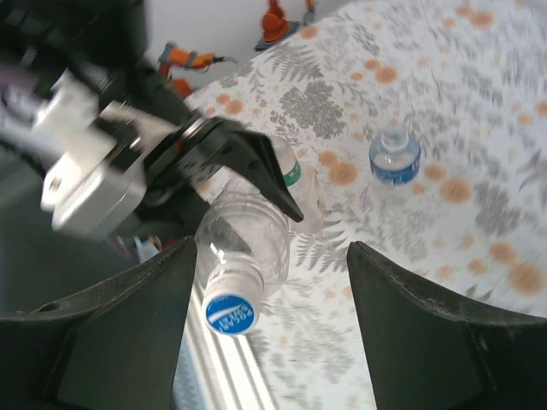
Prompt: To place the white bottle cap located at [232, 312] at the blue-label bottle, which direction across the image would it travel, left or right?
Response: right

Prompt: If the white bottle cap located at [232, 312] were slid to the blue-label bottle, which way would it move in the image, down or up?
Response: up

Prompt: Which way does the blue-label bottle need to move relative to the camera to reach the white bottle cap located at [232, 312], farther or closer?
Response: closer

